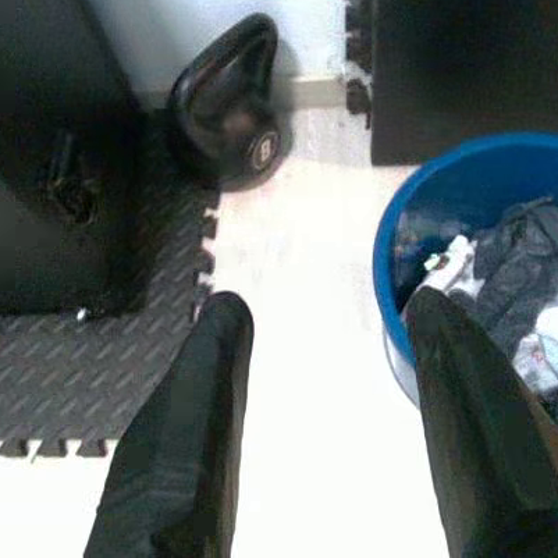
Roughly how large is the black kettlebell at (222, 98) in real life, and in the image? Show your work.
Physical size ≈ 23.2 cm
Endpoints: (221, 34), (225, 185)
Size in the image = √((225 − 221)² + (185 − 34)²) = 151 px
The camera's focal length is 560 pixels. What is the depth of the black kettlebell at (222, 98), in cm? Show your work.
Distance = focal length × physical size / size in the image = 560 × 23.2 / 151 = 86.0 cm
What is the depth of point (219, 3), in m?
0.832
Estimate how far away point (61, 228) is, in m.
0.651
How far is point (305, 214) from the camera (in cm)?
86.7
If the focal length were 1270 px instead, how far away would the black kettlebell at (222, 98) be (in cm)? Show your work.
Distance = focal length × physical size / size in the image = 1270 × 23.2 / 151 = 195.1 cm
